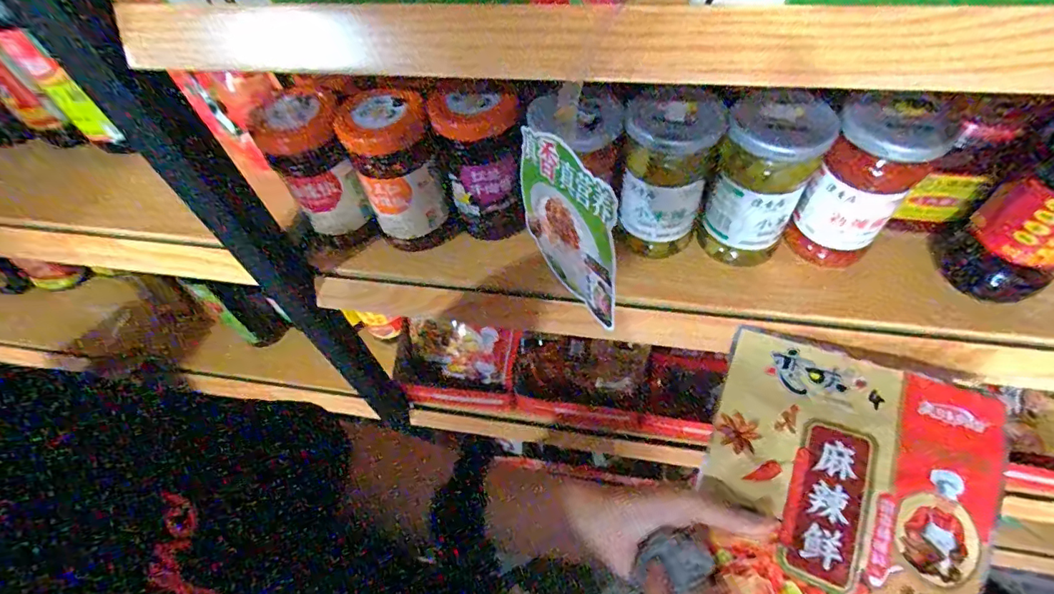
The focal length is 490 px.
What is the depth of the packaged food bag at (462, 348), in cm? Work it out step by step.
Edge pixels: (408, 333), (516, 353)
Physical size ~ 14.5 cm
Size in pixels = sqrt((516 - 408)**2 + (353 - 333)**2) = 110 px
Depth = focal length * physical size / size in pixels = 490 * 14.5 / 110 = 64.6 cm
